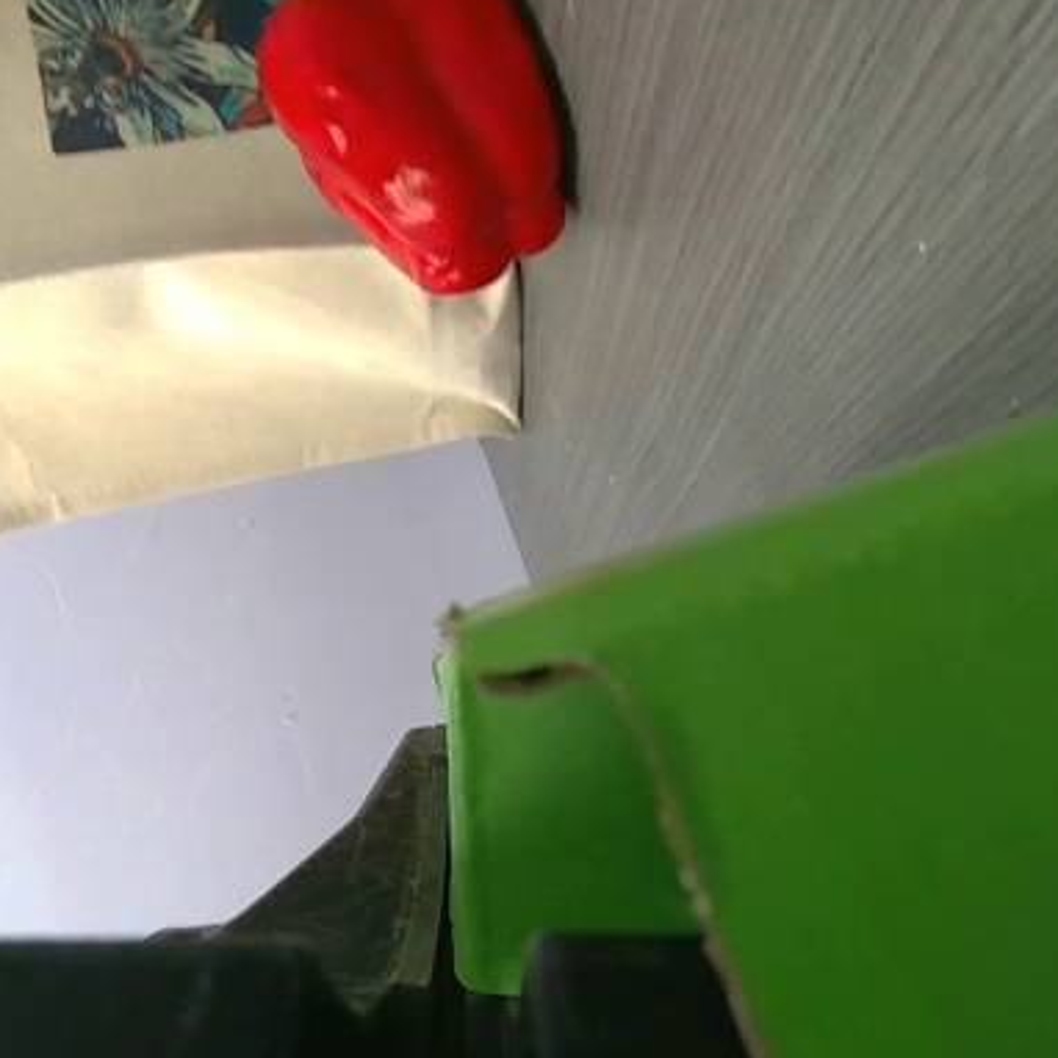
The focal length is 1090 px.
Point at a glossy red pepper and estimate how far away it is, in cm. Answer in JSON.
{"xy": [405, 87], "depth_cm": 27.1}
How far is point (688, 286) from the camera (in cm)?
23.5
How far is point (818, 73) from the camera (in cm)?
15.5
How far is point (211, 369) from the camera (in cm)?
41.2
